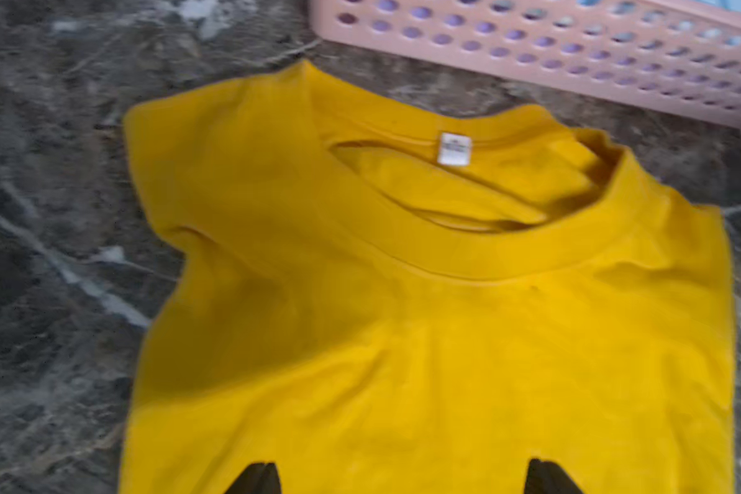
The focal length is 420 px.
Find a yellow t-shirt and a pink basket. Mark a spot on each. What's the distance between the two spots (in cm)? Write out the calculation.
Yellow t-shirt: pixel (418, 325), depth ≈ 18.6 cm
Pink basket: pixel (617, 40), depth ≈ 18.6 cm
Gap across the image ≈ 14.8 cm
Depth gap = 18.6 - 18.6 = 0.0 cm
Straight-line distance = √(gap across the image² + depth gap²) = √(14.8² + 0.0²) = 14.8 cm
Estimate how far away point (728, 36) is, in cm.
17.9
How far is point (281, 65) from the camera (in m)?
0.198
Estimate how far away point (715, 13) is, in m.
0.169
